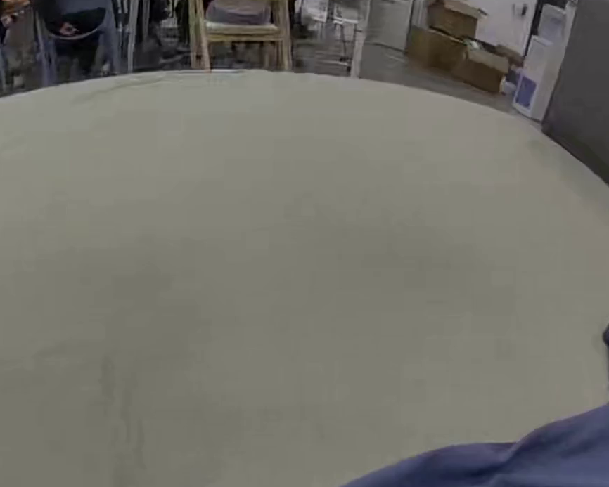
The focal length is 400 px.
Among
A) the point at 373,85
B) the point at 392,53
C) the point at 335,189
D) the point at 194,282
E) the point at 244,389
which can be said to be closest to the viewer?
the point at 244,389

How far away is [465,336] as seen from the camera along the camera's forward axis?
1.092 feet

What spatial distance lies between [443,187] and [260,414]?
0.443 meters

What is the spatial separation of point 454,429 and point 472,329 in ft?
0.359

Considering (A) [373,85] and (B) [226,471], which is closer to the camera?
(B) [226,471]

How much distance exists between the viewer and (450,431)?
25.4cm

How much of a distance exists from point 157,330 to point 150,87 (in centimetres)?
68.4

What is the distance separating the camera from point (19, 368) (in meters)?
0.224

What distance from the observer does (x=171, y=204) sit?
0.414 meters

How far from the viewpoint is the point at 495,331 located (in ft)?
1.138

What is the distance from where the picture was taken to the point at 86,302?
0.939 ft

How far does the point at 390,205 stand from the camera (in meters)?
0.485

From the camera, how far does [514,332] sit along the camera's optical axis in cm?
35.4

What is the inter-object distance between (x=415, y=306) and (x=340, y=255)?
0.085m

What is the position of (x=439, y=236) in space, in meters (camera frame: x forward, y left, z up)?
(0.453, -0.153, 0.014)

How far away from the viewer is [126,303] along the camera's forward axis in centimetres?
29.2

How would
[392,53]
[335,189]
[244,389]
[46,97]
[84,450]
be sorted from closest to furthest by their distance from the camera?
[84,450], [244,389], [335,189], [46,97], [392,53]

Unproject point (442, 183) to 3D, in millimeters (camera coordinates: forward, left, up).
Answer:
(576, -201, 95)

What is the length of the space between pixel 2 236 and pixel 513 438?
1.665ft

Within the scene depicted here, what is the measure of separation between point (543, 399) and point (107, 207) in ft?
1.506

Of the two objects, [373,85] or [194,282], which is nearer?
[194,282]

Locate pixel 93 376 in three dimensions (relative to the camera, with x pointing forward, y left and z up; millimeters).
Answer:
(233, 143, -86)

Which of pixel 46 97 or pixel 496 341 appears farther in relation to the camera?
pixel 46 97
